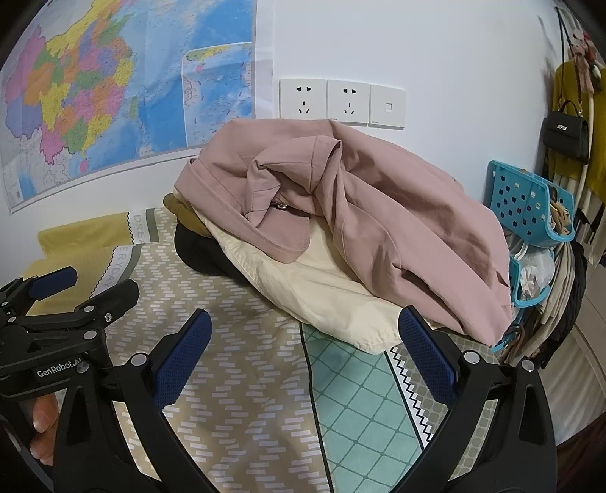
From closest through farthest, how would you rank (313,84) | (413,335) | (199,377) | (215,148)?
(413,335), (199,377), (215,148), (313,84)

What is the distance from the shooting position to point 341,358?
0.643 feet

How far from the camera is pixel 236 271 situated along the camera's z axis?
0.274 m

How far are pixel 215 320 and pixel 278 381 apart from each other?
104mm

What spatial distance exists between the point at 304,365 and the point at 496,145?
647mm

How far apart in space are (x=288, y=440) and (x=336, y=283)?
14.5cm

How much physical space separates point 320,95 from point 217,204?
0.262m

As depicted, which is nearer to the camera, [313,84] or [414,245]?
[414,245]

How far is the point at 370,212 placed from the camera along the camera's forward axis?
0.685 ft

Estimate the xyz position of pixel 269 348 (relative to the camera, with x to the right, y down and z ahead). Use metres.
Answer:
(-0.035, 0.097, 0.210)

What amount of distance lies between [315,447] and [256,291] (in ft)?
0.627

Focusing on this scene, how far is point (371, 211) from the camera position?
20.8 cm

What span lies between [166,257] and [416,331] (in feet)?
1.219

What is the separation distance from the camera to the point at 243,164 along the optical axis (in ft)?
0.818

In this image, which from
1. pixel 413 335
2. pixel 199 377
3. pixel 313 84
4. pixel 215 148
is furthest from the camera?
pixel 313 84

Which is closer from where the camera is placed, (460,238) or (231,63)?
(460,238)

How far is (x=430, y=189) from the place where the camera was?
21.0 cm

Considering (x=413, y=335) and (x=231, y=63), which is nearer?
(x=413, y=335)

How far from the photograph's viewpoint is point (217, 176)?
24.8 cm

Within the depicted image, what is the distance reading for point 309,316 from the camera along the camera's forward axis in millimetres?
192

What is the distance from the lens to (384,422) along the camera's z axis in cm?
14.1

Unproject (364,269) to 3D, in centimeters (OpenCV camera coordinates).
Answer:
(5.4, 2.0, 21.2)

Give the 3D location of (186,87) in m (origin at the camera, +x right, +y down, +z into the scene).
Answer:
(-0.203, -0.270, 0.289)
